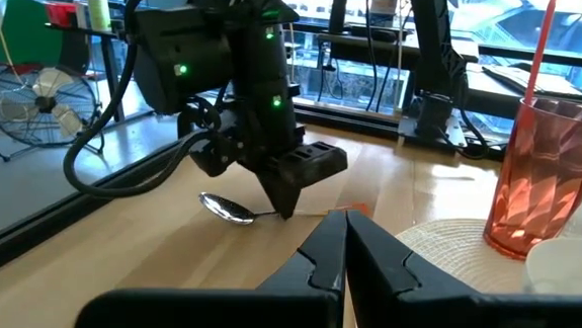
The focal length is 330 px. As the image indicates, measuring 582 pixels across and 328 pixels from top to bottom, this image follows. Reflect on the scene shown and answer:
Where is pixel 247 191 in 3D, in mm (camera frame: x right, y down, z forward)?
(-55, 36, 422)

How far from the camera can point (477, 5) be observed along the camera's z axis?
8.872 feet

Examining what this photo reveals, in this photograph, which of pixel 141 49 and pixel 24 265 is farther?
pixel 24 265

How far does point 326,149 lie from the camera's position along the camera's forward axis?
1.007ft

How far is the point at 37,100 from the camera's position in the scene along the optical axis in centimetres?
224.1

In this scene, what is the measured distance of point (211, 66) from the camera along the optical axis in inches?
10.34

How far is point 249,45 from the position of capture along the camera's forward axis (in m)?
0.274

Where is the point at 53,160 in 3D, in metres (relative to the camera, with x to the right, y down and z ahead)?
(-1.582, -0.023, 2.240)

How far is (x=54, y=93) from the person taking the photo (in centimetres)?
228.9

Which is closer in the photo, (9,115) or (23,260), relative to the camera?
(23,260)

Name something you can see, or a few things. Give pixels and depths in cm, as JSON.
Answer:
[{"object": "spoon", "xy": [229, 208], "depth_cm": 36.9}]

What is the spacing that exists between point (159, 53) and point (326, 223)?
0.675 feet

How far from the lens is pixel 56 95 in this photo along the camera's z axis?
2.303m

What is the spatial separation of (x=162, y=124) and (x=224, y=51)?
2.982 metres

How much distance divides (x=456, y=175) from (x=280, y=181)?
0.330 m

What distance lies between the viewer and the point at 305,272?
0.209 feet

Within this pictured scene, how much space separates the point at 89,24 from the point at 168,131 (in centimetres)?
94.9

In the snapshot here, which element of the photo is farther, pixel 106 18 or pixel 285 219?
pixel 106 18
